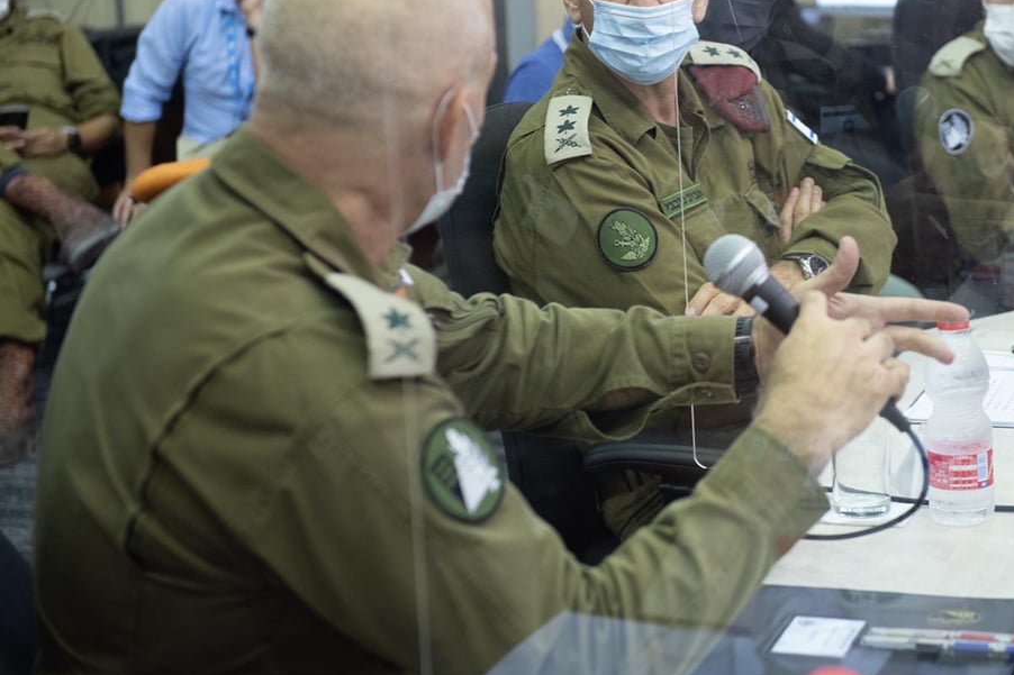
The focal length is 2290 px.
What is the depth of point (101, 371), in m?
1.895
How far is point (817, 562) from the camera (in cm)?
227.2
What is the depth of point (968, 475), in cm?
237.6
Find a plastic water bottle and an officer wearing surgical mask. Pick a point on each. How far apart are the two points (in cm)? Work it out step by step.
Plastic water bottle: pixel (958, 431), depth: about 242.5 cm
Officer wearing surgical mask: pixel (666, 139), depth: about 252.5 cm
Gap across the image: about 44.3 cm
Depth gap = 252.5 - 242.5 = 10.0 cm
Straight-line distance = sqrt(gap across the image^2 + depth gap^2) = sqrt(44.3^2 + 10.0^2) = 45.4 cm
